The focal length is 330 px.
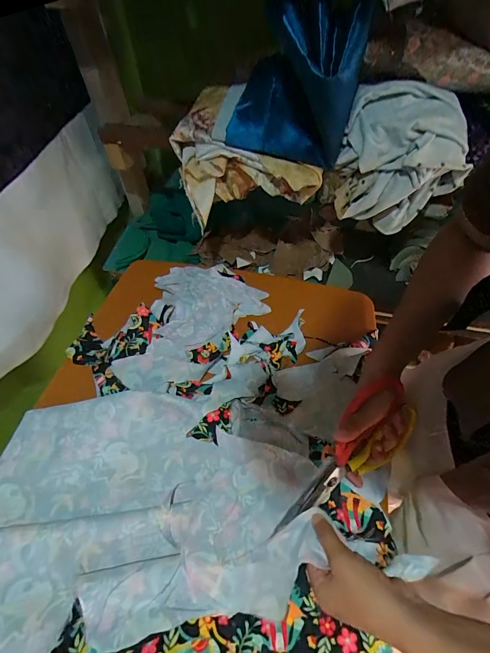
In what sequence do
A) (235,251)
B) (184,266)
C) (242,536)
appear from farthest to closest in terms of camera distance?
1. (235,251)
2. (184,266)
3. (242,536)

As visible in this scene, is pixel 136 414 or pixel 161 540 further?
pixel 136 414

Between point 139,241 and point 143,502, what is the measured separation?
1.959ft

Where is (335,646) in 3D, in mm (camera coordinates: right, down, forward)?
(88, 309, 315)

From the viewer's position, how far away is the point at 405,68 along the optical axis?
0.464m

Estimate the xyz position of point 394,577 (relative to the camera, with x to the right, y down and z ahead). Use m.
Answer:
(0.135, 0.227, 0.295)

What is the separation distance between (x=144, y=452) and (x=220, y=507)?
12.3cm

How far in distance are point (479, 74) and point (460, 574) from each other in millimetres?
647

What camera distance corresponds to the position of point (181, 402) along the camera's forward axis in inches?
16.56

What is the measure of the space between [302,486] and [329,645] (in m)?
0.139

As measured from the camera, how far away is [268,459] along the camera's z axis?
398 mm

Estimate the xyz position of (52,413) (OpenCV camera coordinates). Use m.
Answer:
(-0.262, 0.119, 0.443)

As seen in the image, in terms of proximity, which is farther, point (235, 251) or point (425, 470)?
point (235, 251)

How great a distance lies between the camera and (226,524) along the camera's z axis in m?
0.367

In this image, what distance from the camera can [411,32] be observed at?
43.3 cm

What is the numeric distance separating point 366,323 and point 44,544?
54.9 cm

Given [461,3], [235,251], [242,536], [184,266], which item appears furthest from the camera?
[235,251]

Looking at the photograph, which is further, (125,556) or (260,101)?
(260,101)

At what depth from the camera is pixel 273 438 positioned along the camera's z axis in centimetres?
42.2

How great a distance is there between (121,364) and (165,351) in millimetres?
66

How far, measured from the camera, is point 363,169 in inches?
19.49

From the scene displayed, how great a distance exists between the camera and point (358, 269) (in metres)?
0.733

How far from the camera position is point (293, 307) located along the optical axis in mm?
572
